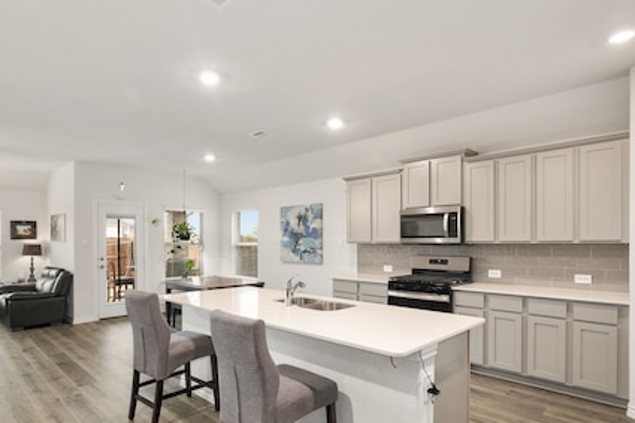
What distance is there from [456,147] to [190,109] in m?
3.00

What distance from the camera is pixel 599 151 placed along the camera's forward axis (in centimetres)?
370

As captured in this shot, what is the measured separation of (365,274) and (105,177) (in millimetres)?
4749

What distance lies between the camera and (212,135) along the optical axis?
16.2 ft

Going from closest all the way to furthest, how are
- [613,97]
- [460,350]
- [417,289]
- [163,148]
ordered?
[460,350] → [613,97] → [417,289] → [163,148]

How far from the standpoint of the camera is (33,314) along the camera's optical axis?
5736mm

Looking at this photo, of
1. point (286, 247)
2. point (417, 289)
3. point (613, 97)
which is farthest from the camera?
point (286, 247)

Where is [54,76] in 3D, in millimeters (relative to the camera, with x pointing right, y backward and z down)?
(-2123, -3150, -1069)

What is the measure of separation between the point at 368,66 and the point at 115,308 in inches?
240

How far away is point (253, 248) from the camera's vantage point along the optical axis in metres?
7.82

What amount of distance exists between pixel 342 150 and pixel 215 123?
1896mm

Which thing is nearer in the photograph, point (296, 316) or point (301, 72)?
point (296, 316)

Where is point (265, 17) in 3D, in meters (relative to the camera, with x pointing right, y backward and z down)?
(-0.32, -2.41, -1.13)

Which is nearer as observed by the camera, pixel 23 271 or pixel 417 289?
pixel 417 289

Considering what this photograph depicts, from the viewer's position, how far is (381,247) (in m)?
5.63

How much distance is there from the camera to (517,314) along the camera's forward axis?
3.74 meters

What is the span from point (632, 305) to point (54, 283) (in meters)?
7.45

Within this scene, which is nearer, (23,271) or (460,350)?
(460,350)

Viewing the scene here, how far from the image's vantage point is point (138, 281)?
22.9 feet

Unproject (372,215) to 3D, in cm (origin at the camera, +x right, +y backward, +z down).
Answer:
(75, -537, 9)

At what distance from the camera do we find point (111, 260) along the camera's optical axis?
265 inches

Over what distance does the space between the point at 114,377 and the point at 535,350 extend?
4.09 m

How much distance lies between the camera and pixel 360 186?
5560 mm
